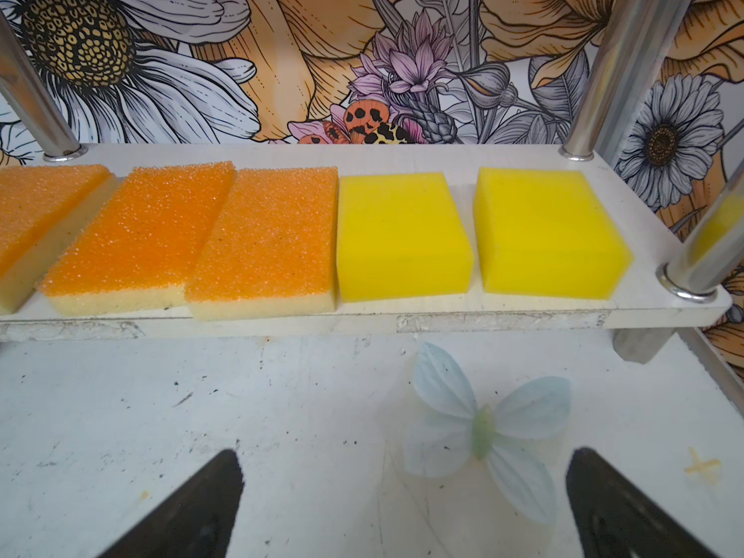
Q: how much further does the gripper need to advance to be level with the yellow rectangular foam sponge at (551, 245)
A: 4.0 in
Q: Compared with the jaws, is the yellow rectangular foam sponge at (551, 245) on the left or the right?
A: right
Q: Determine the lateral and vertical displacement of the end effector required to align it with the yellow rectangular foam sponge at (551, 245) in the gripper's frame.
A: 3.0 in right, 0.8 in up
